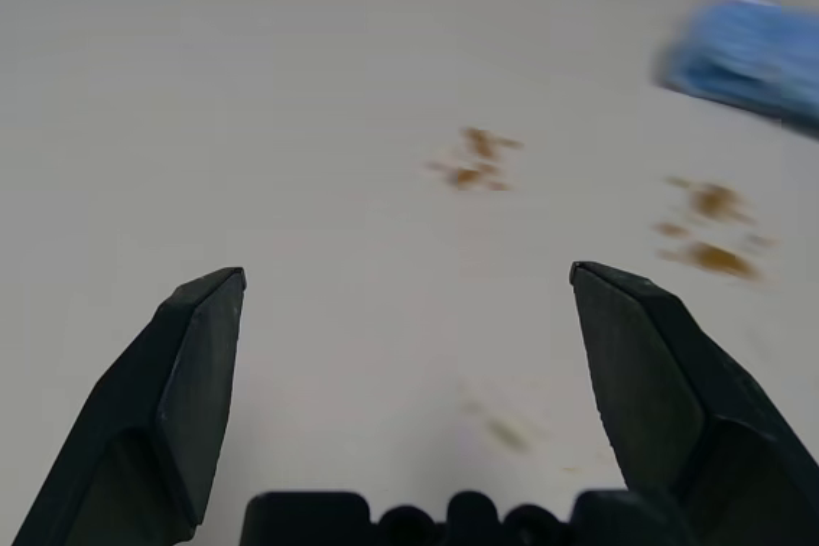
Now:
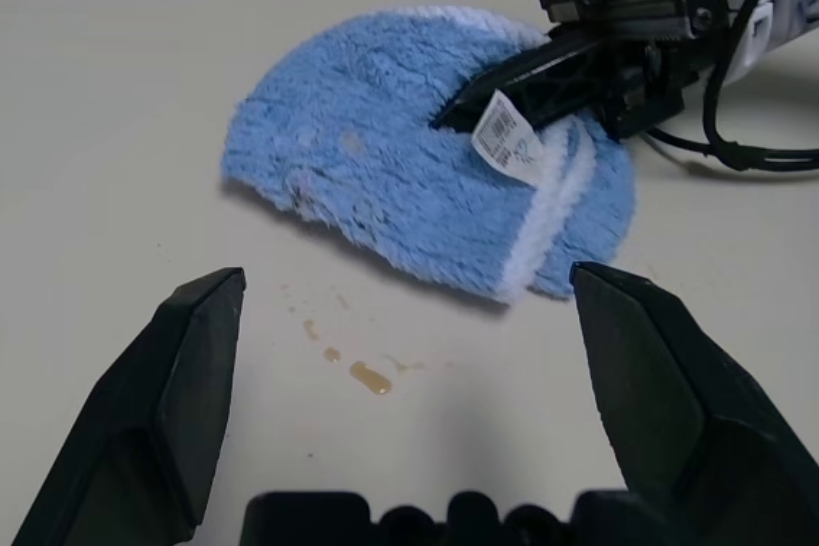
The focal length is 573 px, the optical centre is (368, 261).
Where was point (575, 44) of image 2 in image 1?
moved
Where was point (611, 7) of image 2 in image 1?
moved
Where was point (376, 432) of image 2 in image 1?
[488, 482]
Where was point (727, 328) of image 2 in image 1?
out of view
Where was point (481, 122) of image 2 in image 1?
moved
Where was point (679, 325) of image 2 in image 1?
on the gripper
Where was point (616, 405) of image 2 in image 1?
on the gripper
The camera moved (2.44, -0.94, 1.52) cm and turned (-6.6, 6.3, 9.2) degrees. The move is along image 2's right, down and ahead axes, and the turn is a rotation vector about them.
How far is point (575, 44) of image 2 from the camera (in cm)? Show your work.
In image 1: it moved, so can't triangulate
Estimated depth ~ 22.9 cm
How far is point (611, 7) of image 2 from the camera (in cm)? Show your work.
In image 1: it moved, so can't triangulate
Estimated depth ~ 22.4 cm
